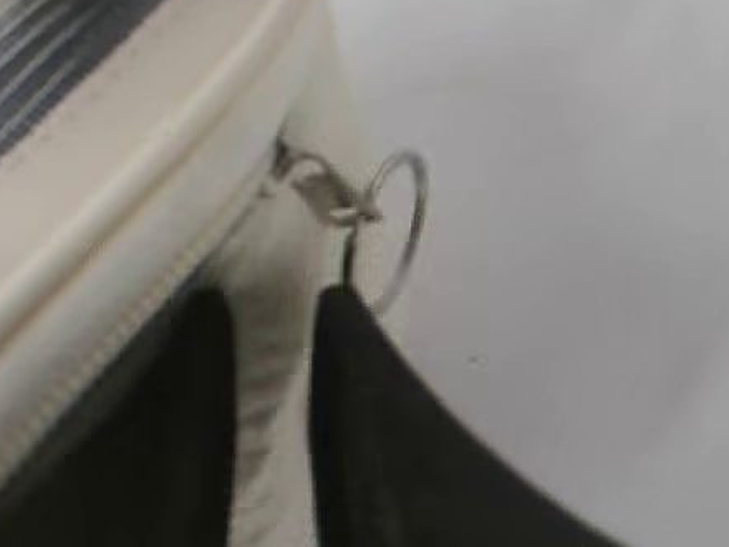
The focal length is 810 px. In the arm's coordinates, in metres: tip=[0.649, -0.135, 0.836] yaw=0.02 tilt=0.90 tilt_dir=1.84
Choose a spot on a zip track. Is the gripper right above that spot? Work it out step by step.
Zip track: pixel (63, 373)
Where the gripper would land: (338, 407)
Offset right in the image ≈ -0.012 m
Offset up in the image ≈ -0.010 m (measured parallel to the ground, though from here the point appears above the landing spot)
Image right, in the arm's axes = (cos(yaw), sin(yaw)) = (cos(0.02), sin(0.02)) = (1.000, 0.020)
Image up, in the arm's axes = (-sin(yaw), cos(yaw)) = (-0.020, 1.000)
Move = offset right * image right + offset up * image up = -0.012 * (1.000, 0.020) + (-0.010) * (-0.020, 1.000) = (-0.012, -0.010) m
Goal = tip + move = (0.649, -0.135) + (-0.012, -0.010) = (0.637, -0.145) m
Distance to move = sqrt((-0.012)^2 + (-0.010)^2) = 0.016 m
Lined up (within 0.02 m)? 0.016 < 0.02, so yes
